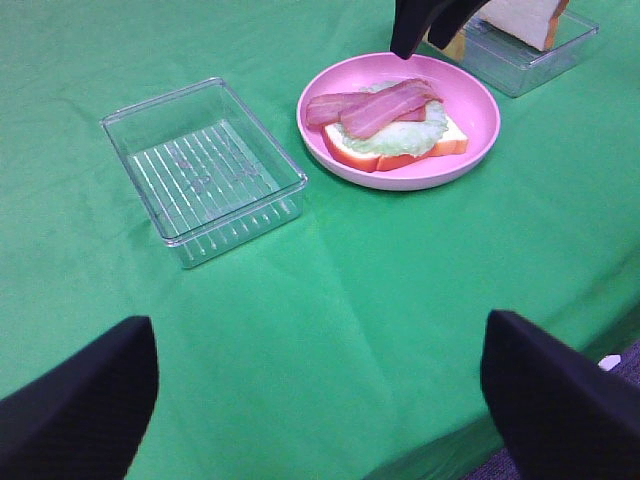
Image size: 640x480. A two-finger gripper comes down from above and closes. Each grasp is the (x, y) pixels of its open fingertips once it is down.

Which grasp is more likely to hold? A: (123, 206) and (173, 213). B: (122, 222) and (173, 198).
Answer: B

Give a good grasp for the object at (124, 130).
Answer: [[243, 158], [286, 141]]

